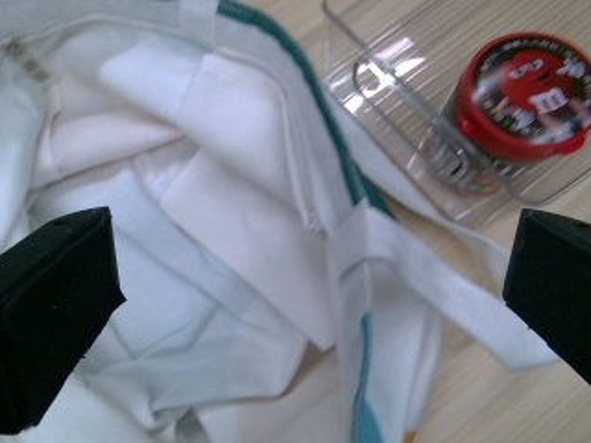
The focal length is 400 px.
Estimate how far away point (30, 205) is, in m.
0.271
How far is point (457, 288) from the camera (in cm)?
17.1
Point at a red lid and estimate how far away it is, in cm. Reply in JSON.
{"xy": [530, 93], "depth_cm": 19.0}
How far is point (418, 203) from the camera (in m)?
0.259
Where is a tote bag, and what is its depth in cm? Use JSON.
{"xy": [196, 231], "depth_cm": 26.5}
